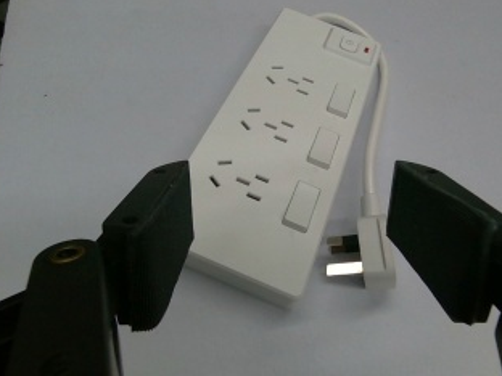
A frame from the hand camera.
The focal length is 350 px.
depth to the plug:
0.18 meters
the power strip span across:
0.08 meters
real distance the plug @ <369, 243> to the power strip @ <272, 150>:
0.08 meters
